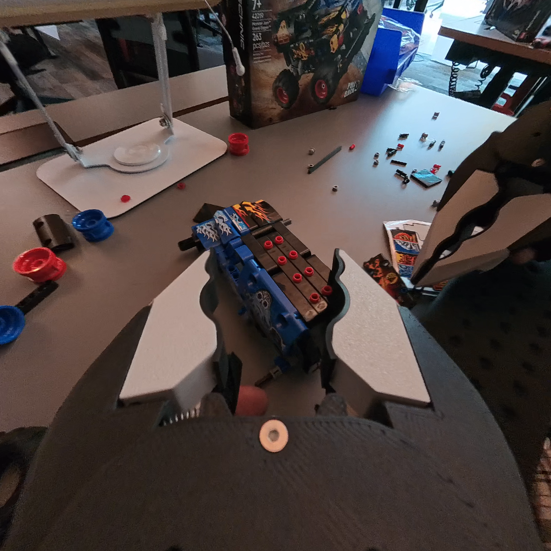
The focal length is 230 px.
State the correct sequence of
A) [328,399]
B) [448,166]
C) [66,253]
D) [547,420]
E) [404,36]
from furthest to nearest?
[404,36]
[448,166]
[66,253]
[547,420]
[328,399]

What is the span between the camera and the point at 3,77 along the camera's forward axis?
1.421 meters

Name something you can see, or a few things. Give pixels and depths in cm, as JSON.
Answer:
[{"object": "dark perforated chair", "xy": [492, 343], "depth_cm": 18.6}, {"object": "grey table", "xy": [119, 298], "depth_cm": 21.8}, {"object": "sheet", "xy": [402, 241], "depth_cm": 26.8}, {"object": "blue bin", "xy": [387, 53], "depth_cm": 44.3}]

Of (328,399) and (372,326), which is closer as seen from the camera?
(328,399)

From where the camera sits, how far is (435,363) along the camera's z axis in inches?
2.69

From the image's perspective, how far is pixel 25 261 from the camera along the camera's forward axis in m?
0.218

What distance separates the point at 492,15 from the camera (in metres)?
1.204

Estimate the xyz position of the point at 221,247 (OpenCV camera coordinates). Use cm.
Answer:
(-4.5, -2.3, 19.1)

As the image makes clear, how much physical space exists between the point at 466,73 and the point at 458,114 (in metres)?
2.670

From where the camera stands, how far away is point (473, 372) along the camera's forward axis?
0.566ft

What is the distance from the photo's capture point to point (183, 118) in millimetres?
419

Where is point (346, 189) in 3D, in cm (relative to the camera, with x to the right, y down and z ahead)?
(9.9, -12.0, 32.4)

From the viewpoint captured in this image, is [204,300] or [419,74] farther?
[419,74]

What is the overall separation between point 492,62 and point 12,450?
1945 millimetres

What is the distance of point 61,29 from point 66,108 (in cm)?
474.8

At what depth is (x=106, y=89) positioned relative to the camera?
2.191 meters

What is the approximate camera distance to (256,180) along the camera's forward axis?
32.7 centimetres

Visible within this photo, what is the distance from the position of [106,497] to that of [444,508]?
59 millimetres
